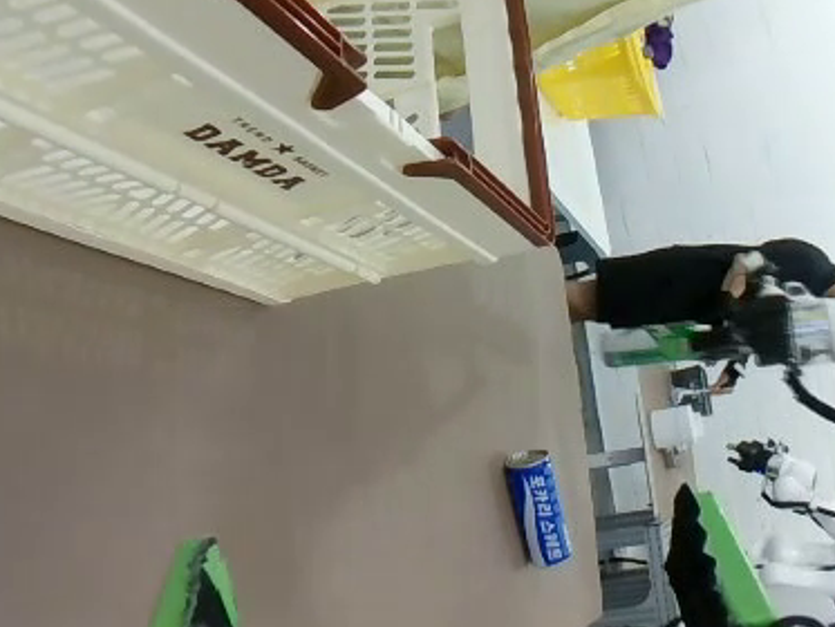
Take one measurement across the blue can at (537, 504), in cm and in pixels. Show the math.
Actual span ≈ 13.7 cm
Edges: (524, 453), (552, 564)
Span in the image = sqrt((552 - 524)^2 + (564 - 453)^2) = 114 px
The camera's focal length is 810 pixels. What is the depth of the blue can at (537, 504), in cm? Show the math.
Distance = focal length * actual span / span in the image = 810 * 13.7 / 114 = 97.3 cm
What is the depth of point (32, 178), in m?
0.315
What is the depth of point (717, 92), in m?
4.657
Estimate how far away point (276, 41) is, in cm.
24.8
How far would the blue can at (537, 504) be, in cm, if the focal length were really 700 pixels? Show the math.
Distance = focal length * actual span / span in the image = 700 * 13.7 / 114 = 84.1 cm
